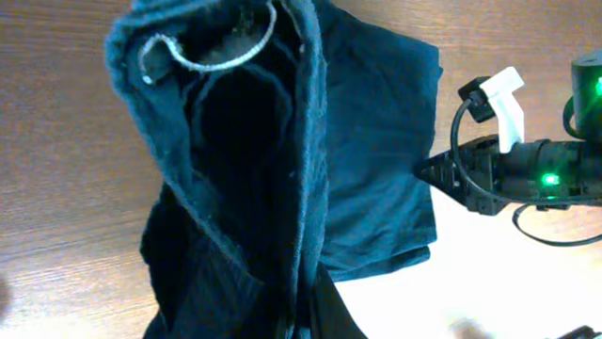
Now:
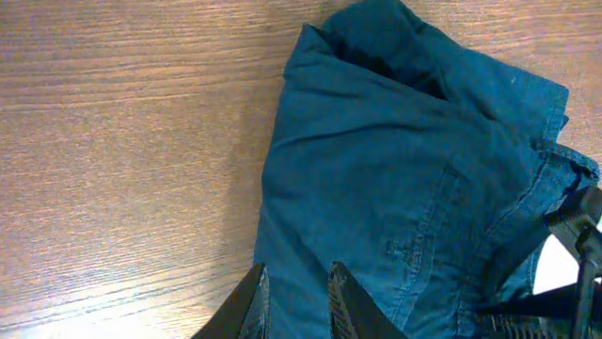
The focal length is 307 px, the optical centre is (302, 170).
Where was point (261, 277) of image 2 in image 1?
on the gripper
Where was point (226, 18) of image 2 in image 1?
out of view
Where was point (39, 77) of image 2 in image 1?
[101, 26]
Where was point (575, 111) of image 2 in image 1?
hidden
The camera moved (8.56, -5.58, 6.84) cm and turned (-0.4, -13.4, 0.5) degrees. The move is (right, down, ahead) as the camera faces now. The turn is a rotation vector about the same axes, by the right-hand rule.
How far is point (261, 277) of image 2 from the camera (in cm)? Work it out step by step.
In image 1: it moves with the camera, so can't triangulate
Depth by eye ≈ 8.2 cm
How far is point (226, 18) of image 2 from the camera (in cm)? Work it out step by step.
In image 1: out of view, so can't triangulate
Depth by eye ≈ 23.9 cm
